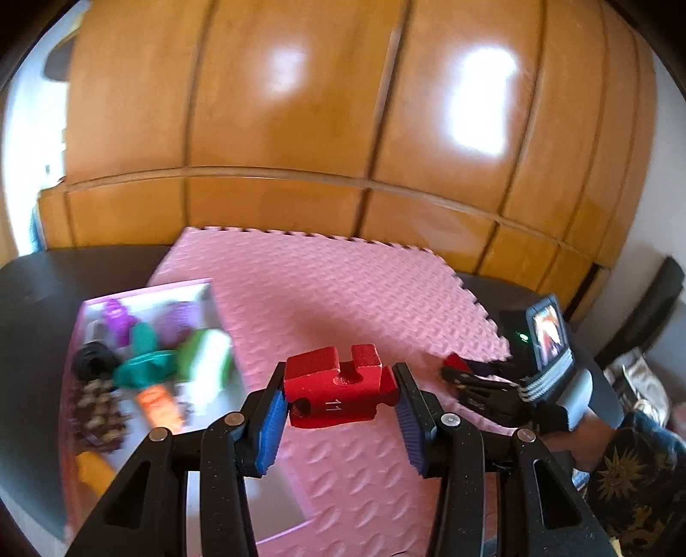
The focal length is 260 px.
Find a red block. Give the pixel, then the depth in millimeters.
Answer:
(339,392), 99 millimeters

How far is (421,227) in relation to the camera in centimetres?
60.2

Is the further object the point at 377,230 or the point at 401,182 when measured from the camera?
the point at 377,230

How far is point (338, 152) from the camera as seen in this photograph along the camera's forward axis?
0.468 meters

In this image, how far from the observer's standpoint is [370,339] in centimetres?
34.0

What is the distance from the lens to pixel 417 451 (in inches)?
2.74

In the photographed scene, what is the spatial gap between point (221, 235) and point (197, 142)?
0.204m

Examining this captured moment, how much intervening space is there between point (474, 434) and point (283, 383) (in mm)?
72

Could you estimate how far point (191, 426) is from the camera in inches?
7.33

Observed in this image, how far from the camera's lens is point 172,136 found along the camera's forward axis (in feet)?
1.212

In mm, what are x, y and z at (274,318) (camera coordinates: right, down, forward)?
(-87, 25, 333)

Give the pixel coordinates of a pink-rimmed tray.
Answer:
(71,364)

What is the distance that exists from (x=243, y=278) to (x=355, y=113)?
1.231 ft

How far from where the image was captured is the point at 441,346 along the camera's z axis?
1.170ft

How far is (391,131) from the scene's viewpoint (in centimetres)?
45.2

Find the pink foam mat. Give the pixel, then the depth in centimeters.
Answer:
(343, 300), 39.5 centimeters

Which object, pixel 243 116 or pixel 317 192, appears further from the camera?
pixel 317 192

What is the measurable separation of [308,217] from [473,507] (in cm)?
56.1

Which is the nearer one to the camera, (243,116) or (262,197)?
(243,116)

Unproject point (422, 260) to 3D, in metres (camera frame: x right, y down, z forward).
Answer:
(0.185, -0.087, 0.578)
